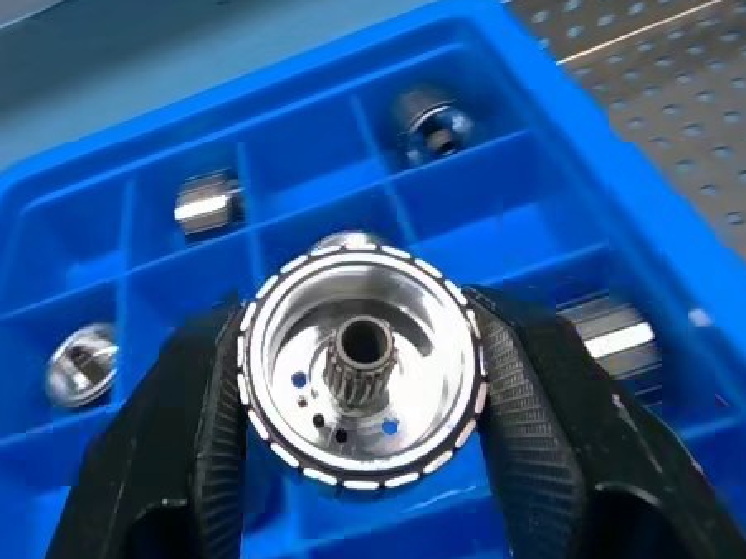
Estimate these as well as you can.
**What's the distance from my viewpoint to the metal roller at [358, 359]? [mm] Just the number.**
92

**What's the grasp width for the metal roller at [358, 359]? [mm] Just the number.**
35

